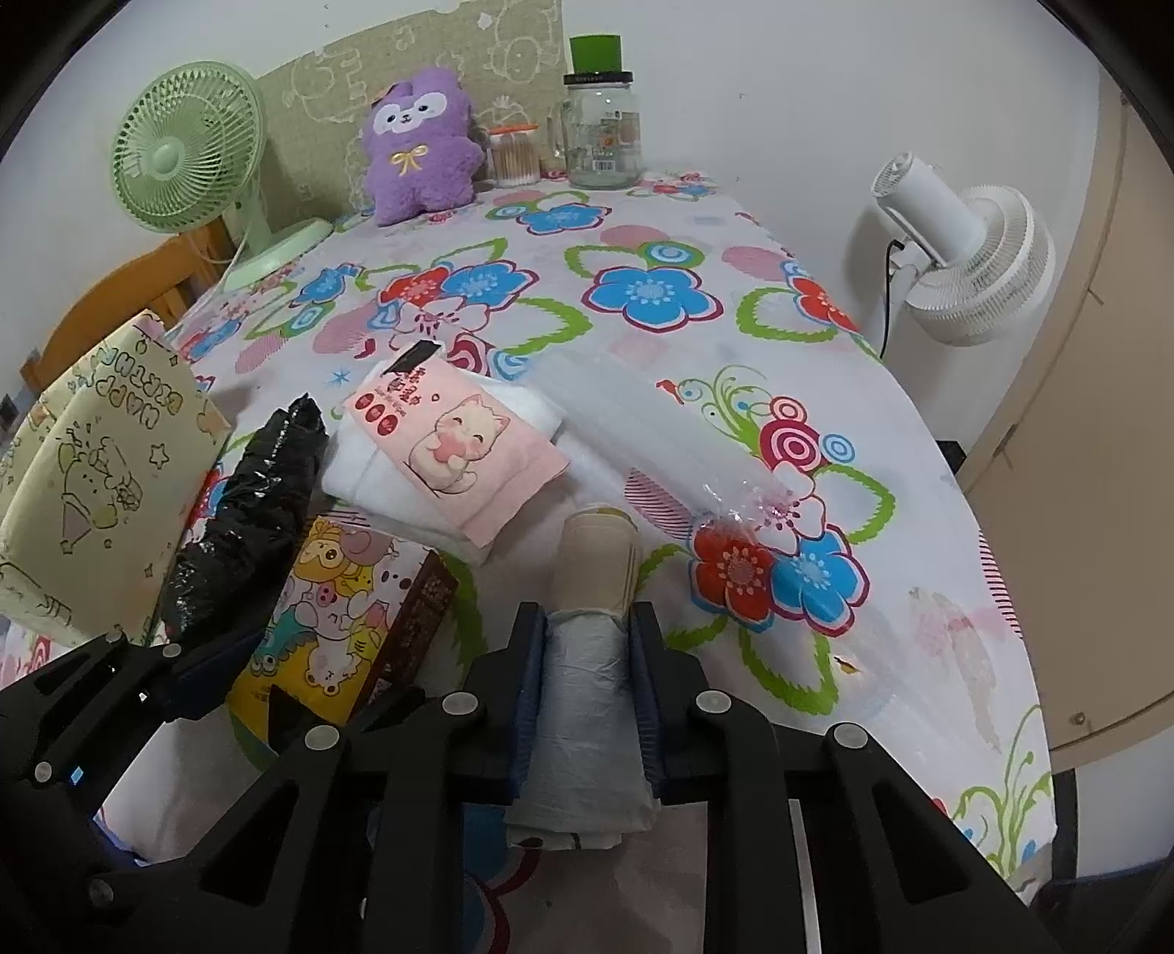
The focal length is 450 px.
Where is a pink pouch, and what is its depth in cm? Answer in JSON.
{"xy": [462, 448], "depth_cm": 14.2}
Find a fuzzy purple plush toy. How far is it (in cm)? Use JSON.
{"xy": [417, 144], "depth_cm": 35.5}
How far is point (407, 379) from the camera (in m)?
0.159
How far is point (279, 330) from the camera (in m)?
0.284
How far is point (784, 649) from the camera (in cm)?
12.4
